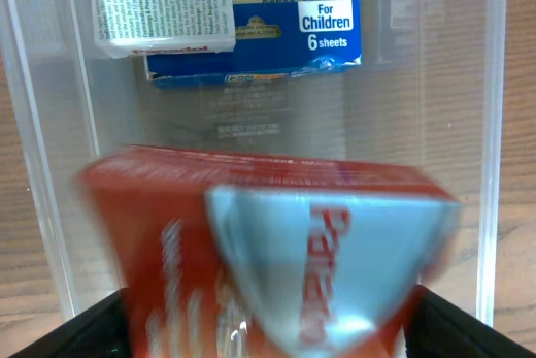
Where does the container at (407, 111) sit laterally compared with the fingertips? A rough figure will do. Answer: right 0.09 m
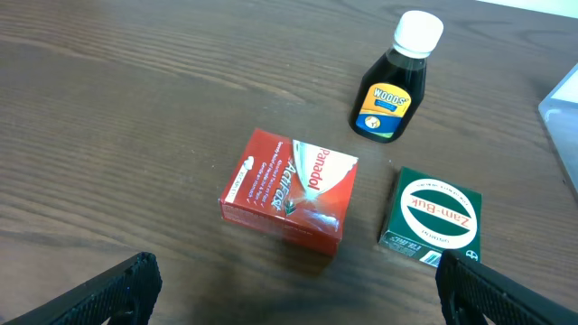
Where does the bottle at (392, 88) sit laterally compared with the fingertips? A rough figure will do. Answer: right 0.08 m
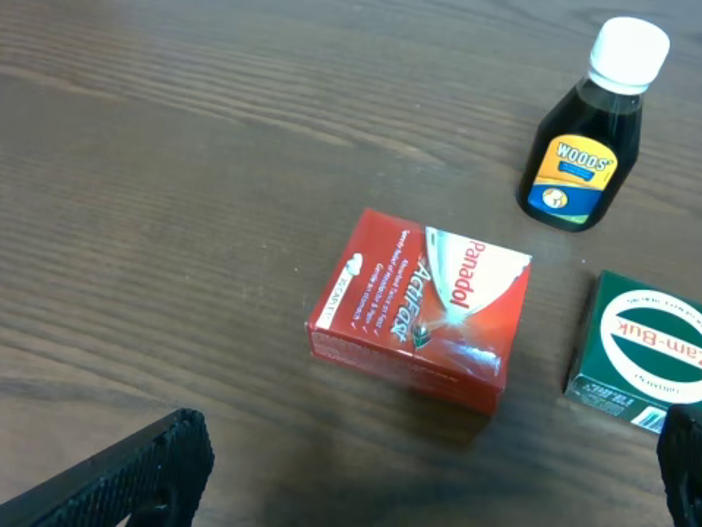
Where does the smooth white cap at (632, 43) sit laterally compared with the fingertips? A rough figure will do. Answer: right 0.09 m
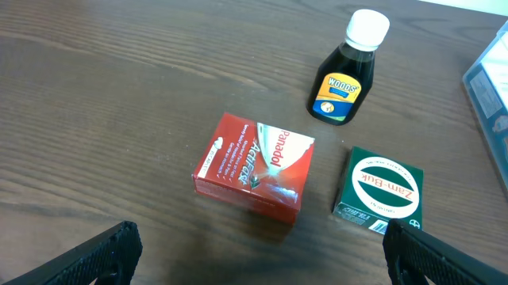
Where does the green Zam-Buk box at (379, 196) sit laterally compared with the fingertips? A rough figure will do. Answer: right 0.10 m
